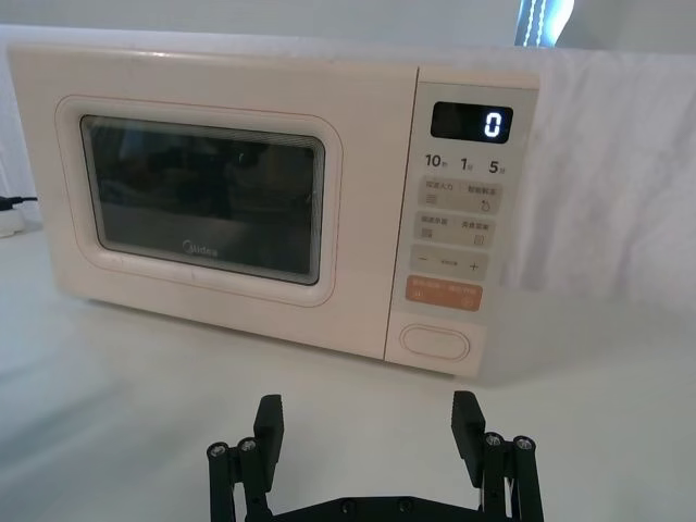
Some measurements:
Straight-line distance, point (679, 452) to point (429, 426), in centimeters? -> Close to 18.9 centimetres.
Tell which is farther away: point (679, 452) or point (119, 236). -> Point (119, 236) sits farther back.
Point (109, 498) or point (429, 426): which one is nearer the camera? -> That's point (109, 498).
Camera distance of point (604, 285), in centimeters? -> Roughly 63.0 centimetres.
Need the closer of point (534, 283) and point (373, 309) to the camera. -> The nearer one is point (373, 309).
